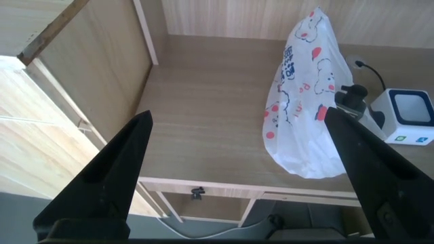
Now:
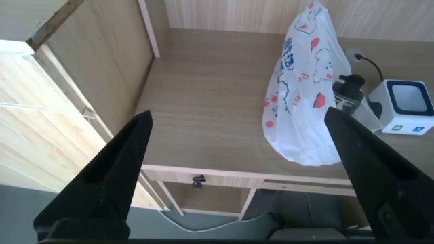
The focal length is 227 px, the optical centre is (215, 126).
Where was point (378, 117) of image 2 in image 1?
[381, 127]
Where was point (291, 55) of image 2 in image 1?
[291, 64]
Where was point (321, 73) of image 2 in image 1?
[323, 84]
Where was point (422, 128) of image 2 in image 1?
[426, 138]
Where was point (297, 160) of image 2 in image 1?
[298, 172]
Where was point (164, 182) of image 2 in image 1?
[163, 192]
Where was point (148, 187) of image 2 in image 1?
[146, 196]
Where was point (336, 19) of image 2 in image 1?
[336, 26]
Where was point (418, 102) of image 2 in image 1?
[422, 112]
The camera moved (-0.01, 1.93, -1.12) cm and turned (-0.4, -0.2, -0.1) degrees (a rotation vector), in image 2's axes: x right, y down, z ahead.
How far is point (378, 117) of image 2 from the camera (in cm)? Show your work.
Same point in image 1: (381, 127)
Lens distortion: small
With the camera's turn undone = (381, 127) rotated by (0.4, 0.2, 0.1) degrees = (382, 126)
Parallax in y = 126 - 117 = 9 px, too small to triangulate
Estimated depth ~ 52.3 cm
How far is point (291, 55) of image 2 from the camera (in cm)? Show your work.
Same point in image 1: (291, 64)
Lens distortion: small
With the camera's turn undone = (291, 64) rotated by (0.4, 0.2, 0.1) degrees = (292, 62)
Parallax in y = 62 - 55 = 7 px, too small to triangulate
Estimated depth ~ 49.1 cm
